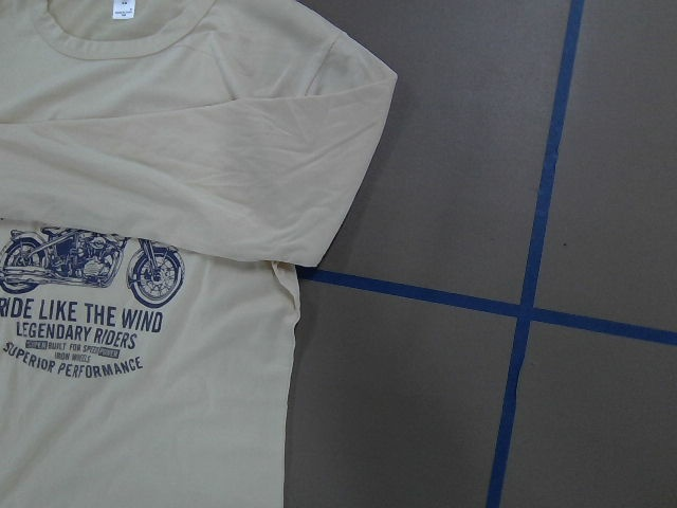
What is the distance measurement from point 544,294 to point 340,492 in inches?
8.70

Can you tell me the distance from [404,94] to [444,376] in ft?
0.75

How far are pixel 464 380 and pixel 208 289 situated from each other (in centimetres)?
21.6

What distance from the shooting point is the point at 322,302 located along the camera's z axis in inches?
15.56

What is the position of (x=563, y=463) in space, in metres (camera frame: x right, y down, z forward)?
(0.167, 0.158, 0.365)

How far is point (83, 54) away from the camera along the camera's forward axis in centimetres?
43.5

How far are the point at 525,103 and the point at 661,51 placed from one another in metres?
0.11

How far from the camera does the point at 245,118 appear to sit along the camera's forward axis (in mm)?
407

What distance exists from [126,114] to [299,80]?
6.09 inches

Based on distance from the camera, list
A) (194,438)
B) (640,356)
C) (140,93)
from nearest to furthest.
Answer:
1. (640,356)
2. (194,438)
3. (140,93)

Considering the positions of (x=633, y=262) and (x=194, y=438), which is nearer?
(x=633, y=262)

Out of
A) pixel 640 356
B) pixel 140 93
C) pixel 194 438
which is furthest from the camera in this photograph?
pixel 140 93

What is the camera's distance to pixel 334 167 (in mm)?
395

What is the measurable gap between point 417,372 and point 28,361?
1.083 feet

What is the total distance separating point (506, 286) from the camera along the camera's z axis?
1.247 feet

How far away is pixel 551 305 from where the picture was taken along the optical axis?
1.230 feet

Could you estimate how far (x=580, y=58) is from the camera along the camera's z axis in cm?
38.6

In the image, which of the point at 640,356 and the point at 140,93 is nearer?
the point at 640,356

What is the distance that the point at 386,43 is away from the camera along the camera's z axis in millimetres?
405

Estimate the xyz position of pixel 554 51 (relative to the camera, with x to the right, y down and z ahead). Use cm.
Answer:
(17.1, -16.0, 38.9)

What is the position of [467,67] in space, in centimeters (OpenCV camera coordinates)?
(10.3, -15.0, 39.6)

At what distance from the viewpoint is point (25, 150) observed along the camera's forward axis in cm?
43.0

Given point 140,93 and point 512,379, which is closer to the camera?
point 512,379
